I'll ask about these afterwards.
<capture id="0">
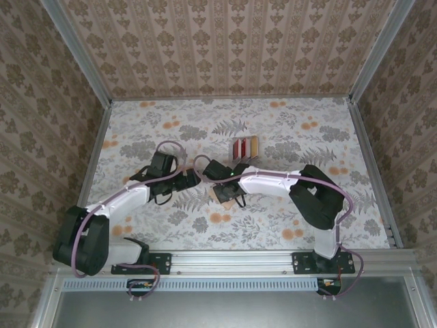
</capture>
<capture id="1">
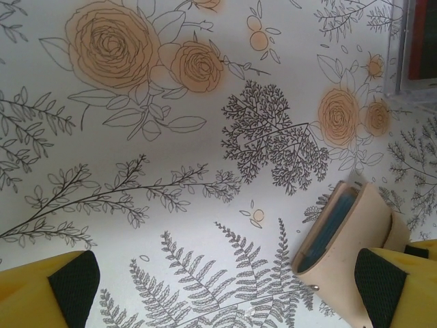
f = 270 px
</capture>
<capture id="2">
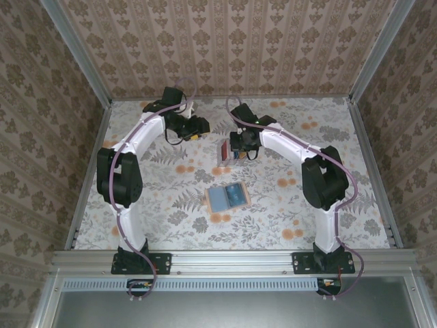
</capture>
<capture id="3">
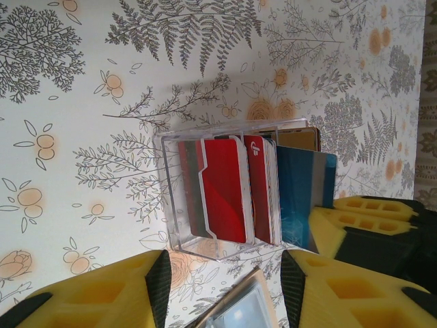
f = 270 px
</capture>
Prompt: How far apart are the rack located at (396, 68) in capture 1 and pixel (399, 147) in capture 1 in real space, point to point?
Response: 6.2 cm

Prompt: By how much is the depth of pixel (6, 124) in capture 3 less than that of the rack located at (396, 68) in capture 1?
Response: 4.6 cm

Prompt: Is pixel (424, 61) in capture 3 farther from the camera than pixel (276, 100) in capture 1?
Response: Yep

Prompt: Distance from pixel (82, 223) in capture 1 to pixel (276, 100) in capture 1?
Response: 12.3 cm

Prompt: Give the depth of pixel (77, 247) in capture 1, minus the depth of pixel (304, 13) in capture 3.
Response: -19.2 cm

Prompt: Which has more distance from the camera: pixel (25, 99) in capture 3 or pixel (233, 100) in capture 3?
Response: Pixel (233, 100) in capture 3

